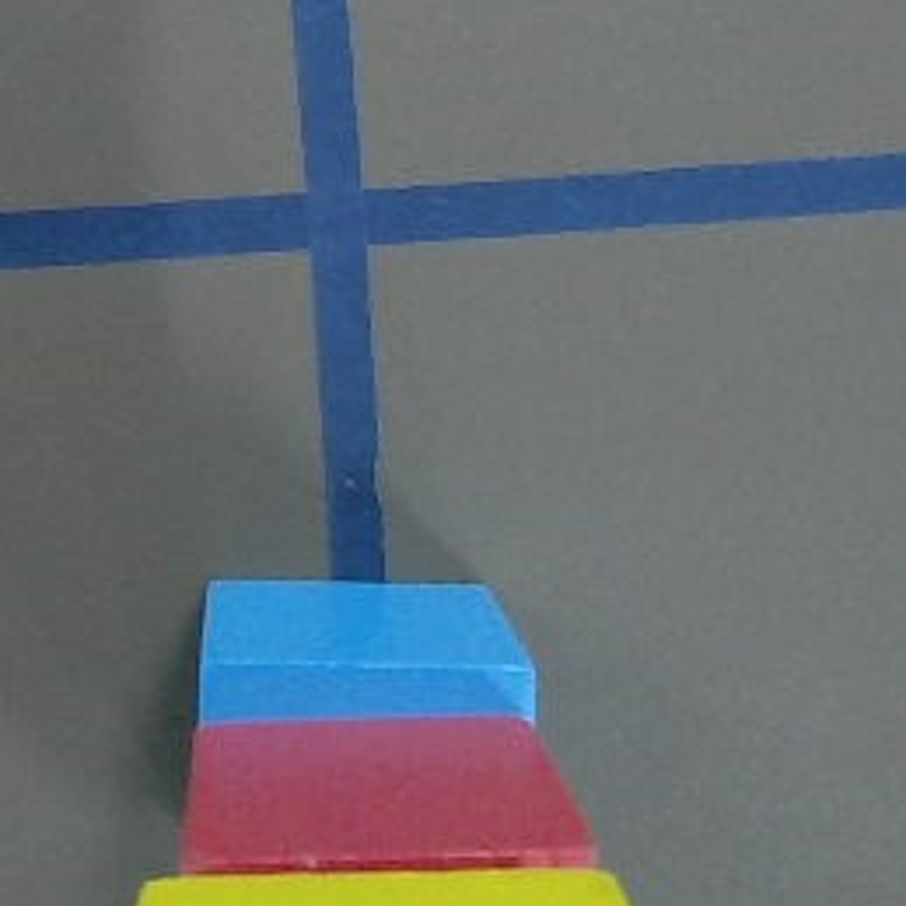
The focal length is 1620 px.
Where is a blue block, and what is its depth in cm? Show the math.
Pixel: (292, 648)
Edges: (204, 652), (526, 652)
Size in pixels = 526 - 204 = 322 px
True size ≈ 4.9 cm
Distance from the camera = focal length * true size / size in pixels = 1620 * 4.9 / 322 = 24.7 cm
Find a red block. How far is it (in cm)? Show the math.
Pixel: (369, 788)
Edges: (189, 798), (567, 791)
Size in pixels = sqrt((567 - 189)^2 + (798 - 791)^2) = 378 px
True size ≈ 4.9 cm
Distance from the camera = focal length * true size / size in pixels = 1620 * 4.9 / 378 = 21.0 cm
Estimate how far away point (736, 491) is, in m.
0.29
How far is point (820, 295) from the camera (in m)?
0.29
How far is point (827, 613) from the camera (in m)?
0.29
